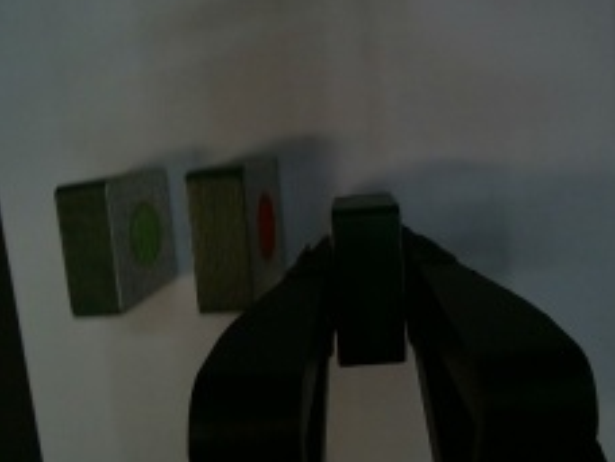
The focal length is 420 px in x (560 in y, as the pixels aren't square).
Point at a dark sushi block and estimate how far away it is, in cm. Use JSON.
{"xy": [365, 268], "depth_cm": 10.4}
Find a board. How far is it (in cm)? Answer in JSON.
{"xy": [484, 52], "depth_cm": 15.7}
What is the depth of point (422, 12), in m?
0.159
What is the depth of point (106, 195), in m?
0.145
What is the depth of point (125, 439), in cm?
19.5
